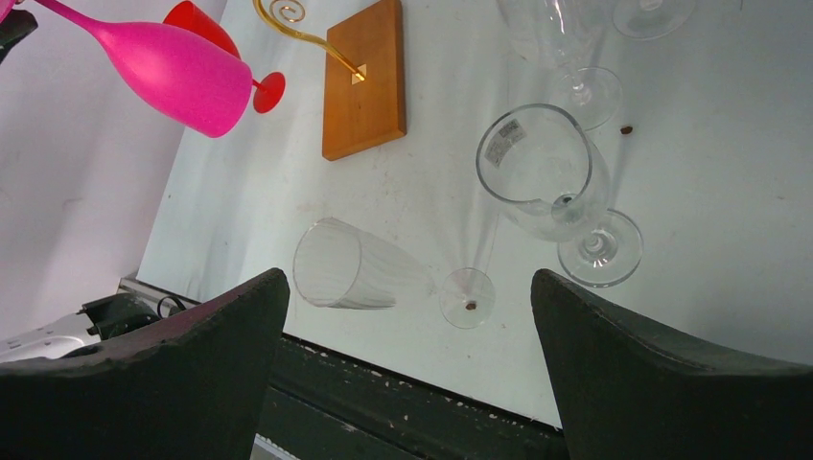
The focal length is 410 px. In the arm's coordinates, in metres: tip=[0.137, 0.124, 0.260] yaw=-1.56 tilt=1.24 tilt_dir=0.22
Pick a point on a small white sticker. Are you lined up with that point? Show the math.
Small white sticker: at (509, 134)
Where the gripper would land if lowered vertically: (566, 324)
Error right in the image ~ 0.026 m (measured parallel to the ground, though from here the point appears left of the landing spot)
Error up in the image ~ 0.077 m
Image right, in the arm's axes = (cos(yaw), sin(yaw)) = (cos(-1.56), sin(-1.56)) = (0.011, -1.000)
Image up, in the arm's axes = (-sin(yaw), cos(yaw)) = (1.000, 0.011)
Move = error right * image right + error up * image up = 0.026 * (0.011, -1.000) + 0.077 * (1.000, 0.011) = (0.077, -0.025) m
New position = tip + move = (0.137, 0.124) + (0.077, -0.025) = (0.214, 0.099) m
Distance to move = sqrt(0.077**2 + (-0.025)**2) = 0.081 m
Lined up (within 0.02 m)? 0.081 >= 0.02, so no
